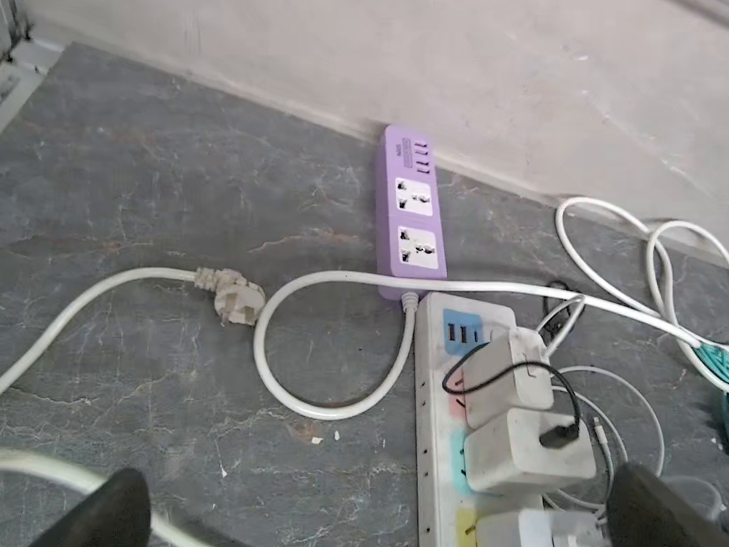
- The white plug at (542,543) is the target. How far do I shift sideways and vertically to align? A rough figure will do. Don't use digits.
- Right: nine centimetres, down: sixteen centimetres.
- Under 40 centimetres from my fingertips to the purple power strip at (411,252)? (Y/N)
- Y.
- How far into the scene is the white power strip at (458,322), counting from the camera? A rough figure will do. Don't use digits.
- Thirty-six centimetres.
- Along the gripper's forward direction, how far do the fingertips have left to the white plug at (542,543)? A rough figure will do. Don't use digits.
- Nine centimetres.
